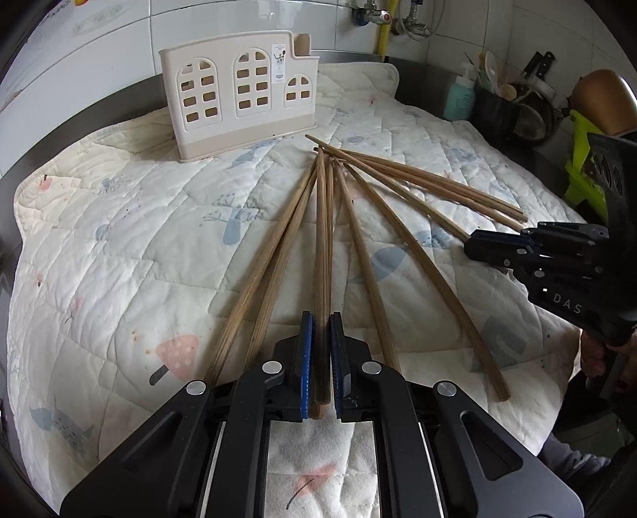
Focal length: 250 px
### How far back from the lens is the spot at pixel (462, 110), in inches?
16.4 inches

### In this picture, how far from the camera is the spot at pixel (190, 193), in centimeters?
20.0 centimeters

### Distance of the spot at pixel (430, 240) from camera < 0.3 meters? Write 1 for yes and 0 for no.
1

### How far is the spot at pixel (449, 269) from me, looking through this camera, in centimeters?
15.6 centimeters

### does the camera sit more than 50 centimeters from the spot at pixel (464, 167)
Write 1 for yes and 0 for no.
0

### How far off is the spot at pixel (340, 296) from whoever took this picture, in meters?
0.138 meters

